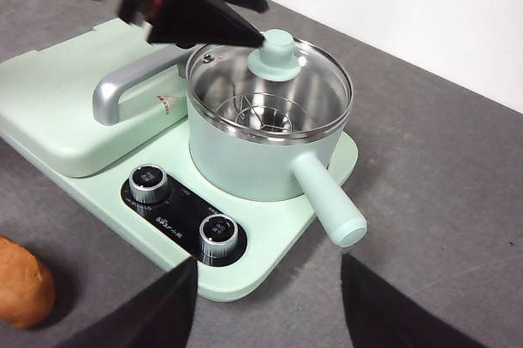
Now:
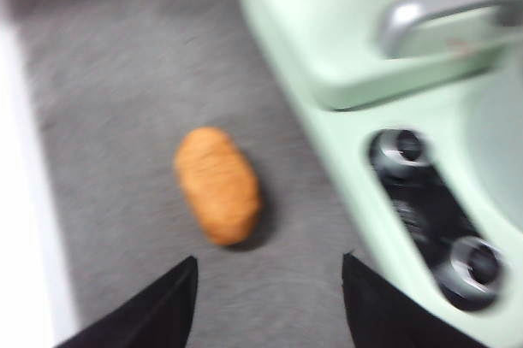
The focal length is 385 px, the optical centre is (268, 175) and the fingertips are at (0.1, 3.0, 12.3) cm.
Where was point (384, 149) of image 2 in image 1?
[137, 186]
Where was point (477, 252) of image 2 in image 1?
[210, 223]
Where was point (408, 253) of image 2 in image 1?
[177, 249]
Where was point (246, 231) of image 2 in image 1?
[43, 302]
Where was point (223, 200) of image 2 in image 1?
[9, 285]
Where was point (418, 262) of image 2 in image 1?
[187, 252]
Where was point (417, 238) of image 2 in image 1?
[176, 237]
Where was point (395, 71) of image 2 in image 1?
[123, 130]
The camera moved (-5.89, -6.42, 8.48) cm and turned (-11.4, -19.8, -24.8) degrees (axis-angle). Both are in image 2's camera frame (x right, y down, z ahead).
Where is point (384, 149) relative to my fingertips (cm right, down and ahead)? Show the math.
Same point in image 1: (137, 186)
Lens distortion: small
Corrected for the turn = (137, 186) rotated by (11.4, 19.8, 24.8) degrees = (293, 85)
Shift in x = 293 - 384 = -91 px
Pixels from centre = 293 - 268 = 25 px
Depth = (focal length * move right - pixels from centre * move ahead) / shift = (385 * (-5.89) - 25 * 8.48) / (-91) = (-2267.65 - 212) / (-91) = -2479.65 / (-91) = 27.2 cm
Right of the camera = (x - centre x) * depth / focal length = (384 - 268) * 27.2 / 385 = 8.2 cm
Down from the camera = (y - centre y) * depth / focal length = (149 - 175) * 27.2 / 385 = -1.8 cm
From the fingertips = (right, down, depth) - fingertips = (8.2, -1.8, 27.2) - (0.1, 3.0, 12.3) = (8.1, -4.8, 14.9) cm
Would the fingertips close on that exact spot? no
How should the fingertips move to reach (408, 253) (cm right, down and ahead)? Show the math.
Same point in image 1: (177, 249)
Lens distortion: small
Corrected for the turn = (177, 249) rotated by (11.4, 19.8, 24.8) degrees = (303, 157)
Shift in x = 303 - 408 = -105 px
Pixels from centre = 303 - 268 = 35 px
Depth = (focal length * move right - pixels from centre * move ahead) / shift = (385 * (-5.89) - 35 * 8.48) / (-105) = (-2267.65 - 296.8) / (-105) = -2564.45 / (-105) = 24.4 cm
Right of the camera = (x - centre x) * depth / focal length = (408 - 268) * 24.4 / 385 = 8.9 cm
Down from the camera = (y - centre y) * depth / focal length = (253 - 175) * 24.4 / 385 = 4.9 cm
From the fingertips = (right, down, depth) - fingertips = (8.9, 4.9, 24.4) - (0.1, 3.0, 12.3) = (8.8, 1.9, 12.1) cm
Would the fingertips close on that exact spot? no
